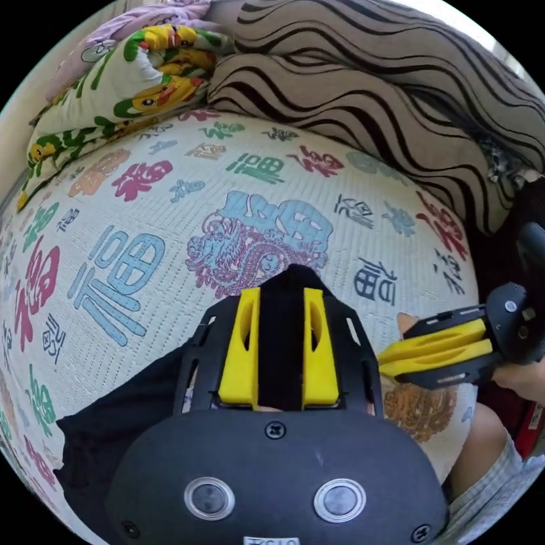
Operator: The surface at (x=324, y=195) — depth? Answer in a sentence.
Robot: The surface at (x=324, y=195) sits about 318 mm away.
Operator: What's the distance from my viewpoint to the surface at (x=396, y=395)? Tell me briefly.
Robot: Roughly 171 mm from the viewpoint.
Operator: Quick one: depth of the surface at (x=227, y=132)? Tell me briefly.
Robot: Somewhere near 411 mm.
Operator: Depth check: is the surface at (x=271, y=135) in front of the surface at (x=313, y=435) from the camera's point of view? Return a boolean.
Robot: false
